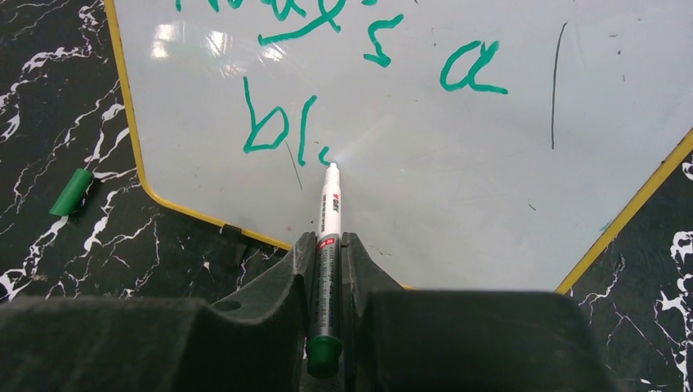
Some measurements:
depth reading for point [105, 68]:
34 centimetres
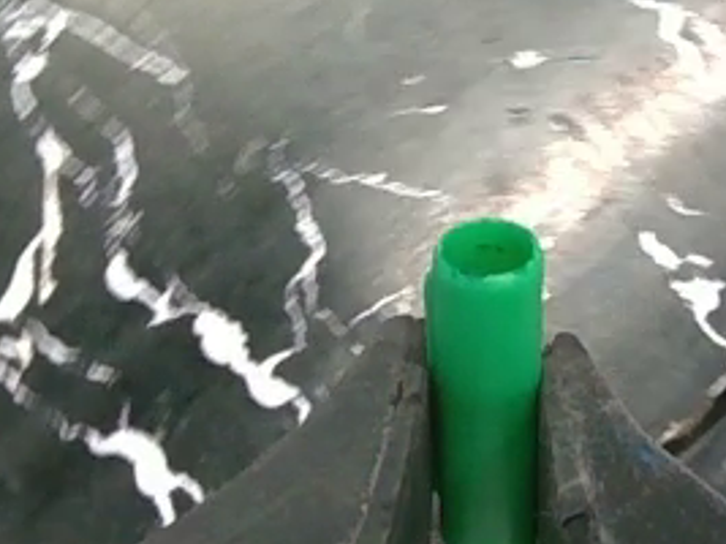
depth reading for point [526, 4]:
28 centimetres
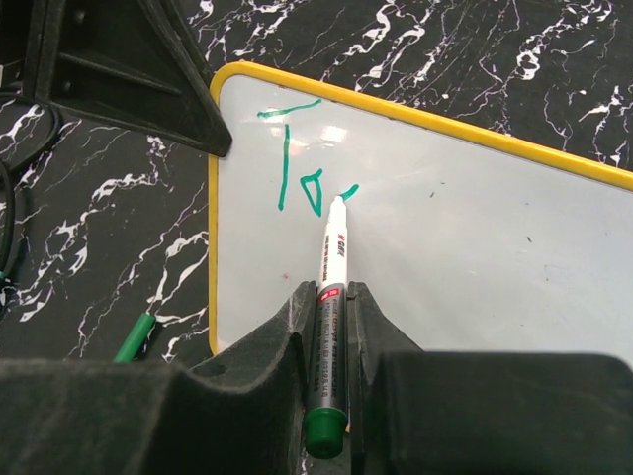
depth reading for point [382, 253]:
21 centimetres
